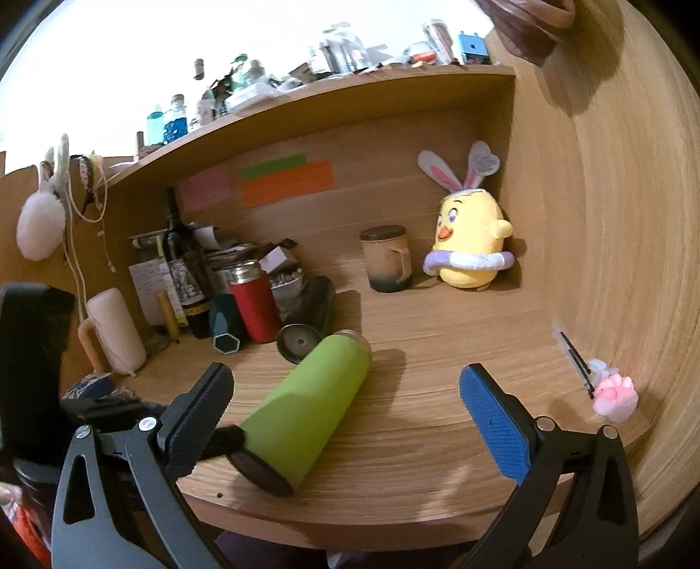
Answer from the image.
Relative to the black tumbler at (307,324), where is the red flask at (249,285) along the camera's left/right, up/down and forward/back axes? Use cm. 9.5cm to the left, 5.0cm up, 5.2cm forward.
Can you confirm whether the red flask at (249,285) is narrower than 10cm? Return a boolean. True
